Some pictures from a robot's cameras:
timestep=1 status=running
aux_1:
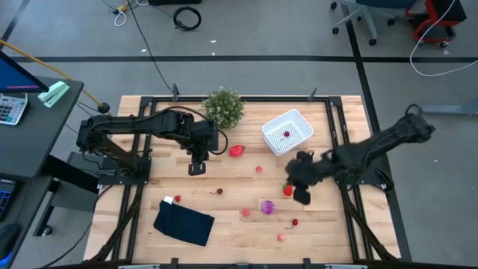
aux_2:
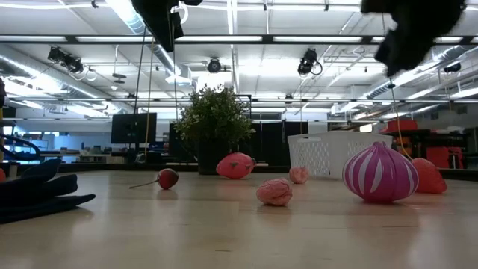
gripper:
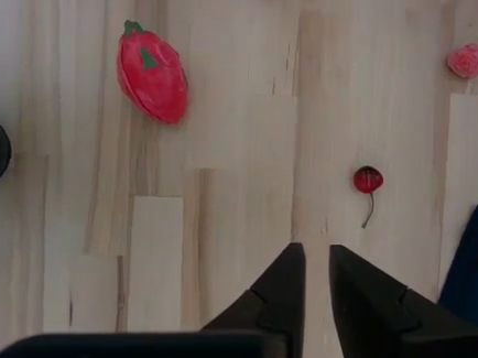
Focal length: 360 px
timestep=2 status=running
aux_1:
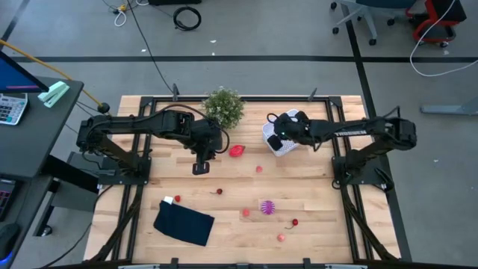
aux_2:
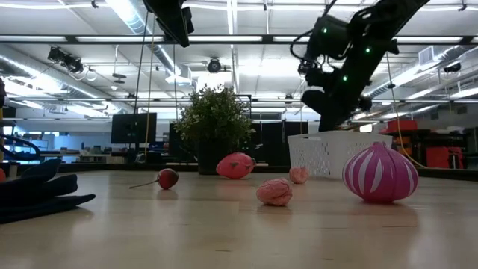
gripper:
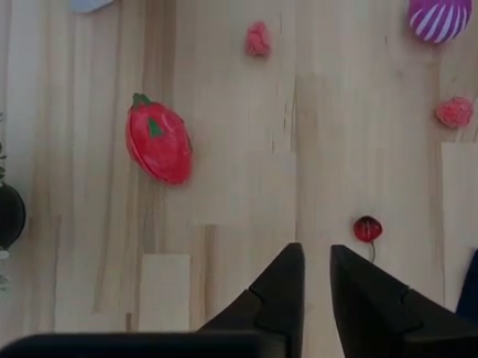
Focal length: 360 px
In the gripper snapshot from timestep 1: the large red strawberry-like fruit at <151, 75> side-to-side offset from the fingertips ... Left by 10.7 centimetres.
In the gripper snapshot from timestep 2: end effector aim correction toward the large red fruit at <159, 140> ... Left by 10.7 centimetres; up by 0.6 centimetres.
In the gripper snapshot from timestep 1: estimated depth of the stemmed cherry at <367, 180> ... 30.0 centimetres.
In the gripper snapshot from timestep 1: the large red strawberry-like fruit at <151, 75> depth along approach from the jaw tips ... 17.4 centimetres.
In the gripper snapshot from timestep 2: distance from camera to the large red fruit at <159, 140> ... 27.4 centimetres.
